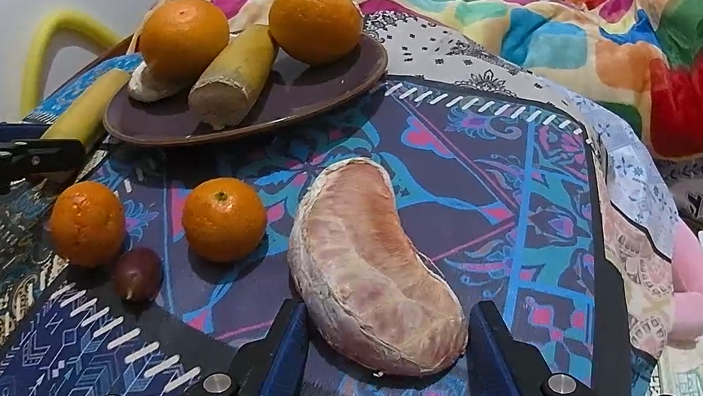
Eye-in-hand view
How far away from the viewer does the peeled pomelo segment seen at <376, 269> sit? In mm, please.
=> Depth: 113 mm.
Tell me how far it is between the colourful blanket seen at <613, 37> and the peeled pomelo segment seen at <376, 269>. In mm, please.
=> They're about 559 mm apart.
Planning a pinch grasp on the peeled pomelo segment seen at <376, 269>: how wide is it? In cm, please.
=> Approximately 3.9 cm.
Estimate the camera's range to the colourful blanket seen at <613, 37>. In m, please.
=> I'd say 0.450 m.
